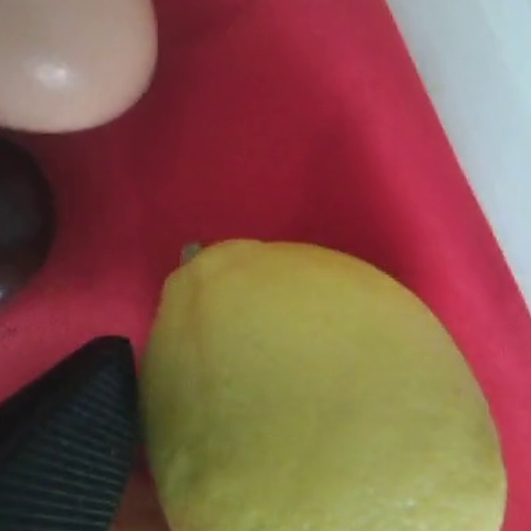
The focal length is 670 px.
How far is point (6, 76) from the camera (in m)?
0.110
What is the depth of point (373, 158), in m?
0.142
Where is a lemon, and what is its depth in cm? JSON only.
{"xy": [314, 404], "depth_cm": 9.9}
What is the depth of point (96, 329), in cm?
14.0
